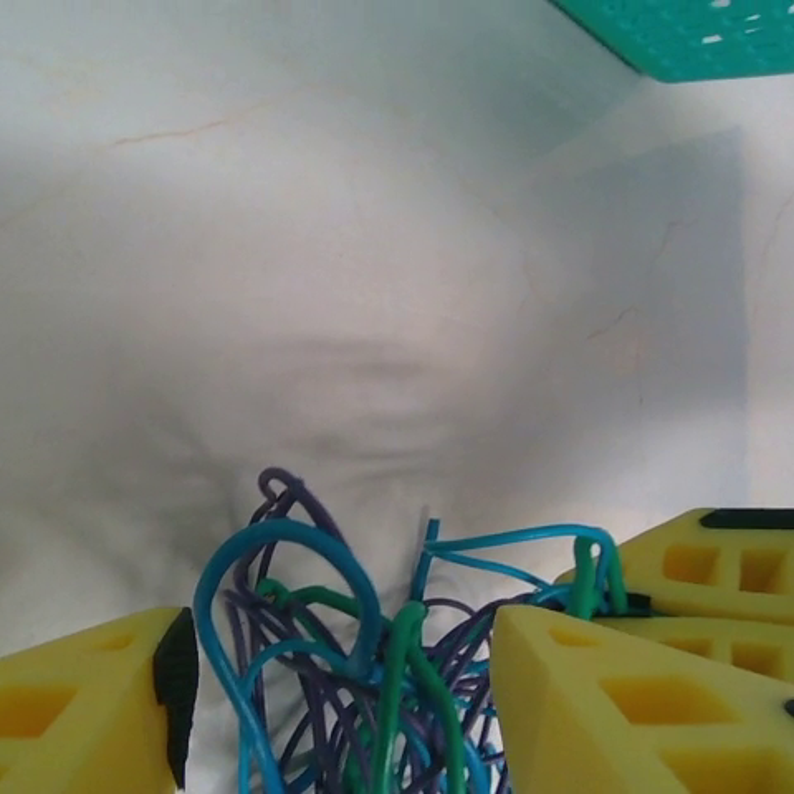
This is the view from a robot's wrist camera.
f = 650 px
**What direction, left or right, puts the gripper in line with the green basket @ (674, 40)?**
right

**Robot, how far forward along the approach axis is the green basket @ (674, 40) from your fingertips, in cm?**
roughly 17.0 cm

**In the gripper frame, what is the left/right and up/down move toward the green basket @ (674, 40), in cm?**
right: 10.8 cm / up: 8.6 cm

